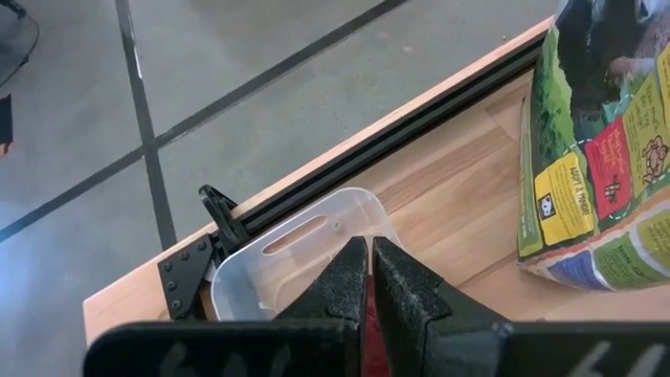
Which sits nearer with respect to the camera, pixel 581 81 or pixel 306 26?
pixel 581 81

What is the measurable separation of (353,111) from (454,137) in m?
1.11

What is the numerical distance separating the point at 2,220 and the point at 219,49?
1.47m

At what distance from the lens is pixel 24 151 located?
1.94 meters

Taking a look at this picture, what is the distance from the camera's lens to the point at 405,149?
1.110 ft

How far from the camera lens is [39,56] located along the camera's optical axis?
2.27 meters

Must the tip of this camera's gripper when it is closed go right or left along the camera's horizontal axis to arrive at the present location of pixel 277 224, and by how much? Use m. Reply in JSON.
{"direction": "left", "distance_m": 0.070}

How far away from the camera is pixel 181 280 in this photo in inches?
12.81

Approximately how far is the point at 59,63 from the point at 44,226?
3.826ft

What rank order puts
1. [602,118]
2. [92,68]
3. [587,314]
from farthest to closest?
[92,68], [587,314], [602,118]

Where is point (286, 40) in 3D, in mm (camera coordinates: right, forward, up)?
(-258, 1686, 759)

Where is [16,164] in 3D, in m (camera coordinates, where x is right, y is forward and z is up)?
(-1.838, 1.918, 0.157)

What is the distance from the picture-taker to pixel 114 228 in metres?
1.54

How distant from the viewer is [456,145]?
1.065 ft

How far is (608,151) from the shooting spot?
0.18 m

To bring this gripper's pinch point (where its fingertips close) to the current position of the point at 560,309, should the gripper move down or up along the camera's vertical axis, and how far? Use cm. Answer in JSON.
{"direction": "down", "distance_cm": 6.9}

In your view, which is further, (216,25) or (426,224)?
(216,25)

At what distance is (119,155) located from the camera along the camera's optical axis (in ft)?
5.57

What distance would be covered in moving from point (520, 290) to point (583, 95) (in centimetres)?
15.0

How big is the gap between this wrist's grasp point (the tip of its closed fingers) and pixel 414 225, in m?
0.21

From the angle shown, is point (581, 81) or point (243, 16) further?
point (243, 16)

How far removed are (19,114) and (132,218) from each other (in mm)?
1326

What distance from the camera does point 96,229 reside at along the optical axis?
1.57 meters

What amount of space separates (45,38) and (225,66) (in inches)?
63.82

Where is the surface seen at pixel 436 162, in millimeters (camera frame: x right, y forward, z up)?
(94, 324, 28)

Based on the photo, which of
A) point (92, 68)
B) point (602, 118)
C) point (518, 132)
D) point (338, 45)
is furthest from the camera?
point (92, 68)

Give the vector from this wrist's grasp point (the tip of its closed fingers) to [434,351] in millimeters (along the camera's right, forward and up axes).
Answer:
(6, -54, -7)
